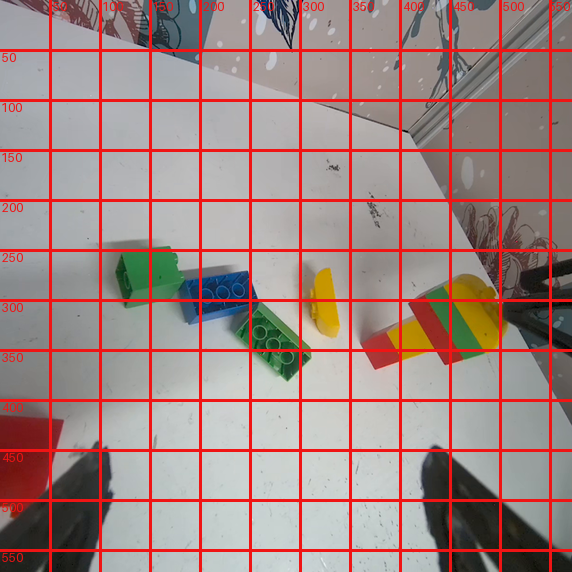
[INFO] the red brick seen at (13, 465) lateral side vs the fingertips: left
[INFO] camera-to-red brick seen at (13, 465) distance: 6 in
